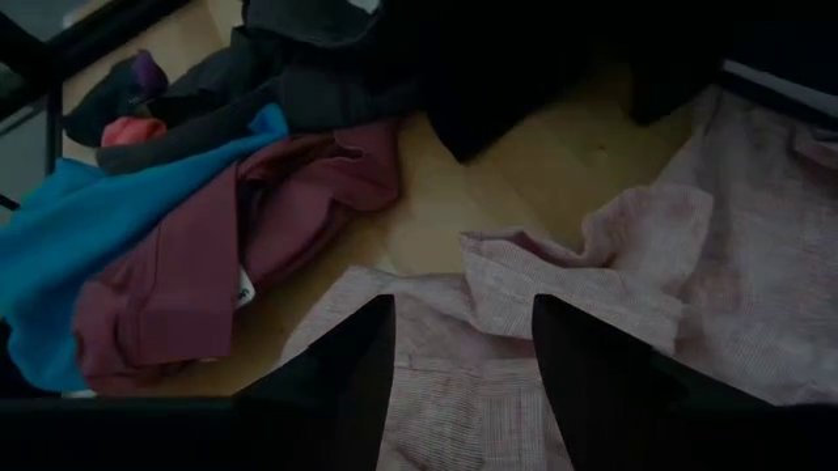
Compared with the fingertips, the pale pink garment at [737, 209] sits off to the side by 15.5 cm right.
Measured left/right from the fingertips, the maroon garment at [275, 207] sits 10.1 cm left.
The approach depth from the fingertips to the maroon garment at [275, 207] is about 15.5 cm.
